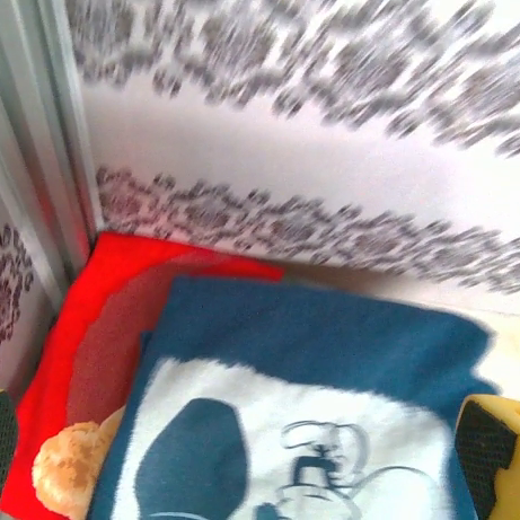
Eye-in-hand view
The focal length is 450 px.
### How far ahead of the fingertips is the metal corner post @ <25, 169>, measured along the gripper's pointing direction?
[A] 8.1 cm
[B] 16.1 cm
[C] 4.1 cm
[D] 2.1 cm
B

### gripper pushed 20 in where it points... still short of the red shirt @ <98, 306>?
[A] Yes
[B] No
B

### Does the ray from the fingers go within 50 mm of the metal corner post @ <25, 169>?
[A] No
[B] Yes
A

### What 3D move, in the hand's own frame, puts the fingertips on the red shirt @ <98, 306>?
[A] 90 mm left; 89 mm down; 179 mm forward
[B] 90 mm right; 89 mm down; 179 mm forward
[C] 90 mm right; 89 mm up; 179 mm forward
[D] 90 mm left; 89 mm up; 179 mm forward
A

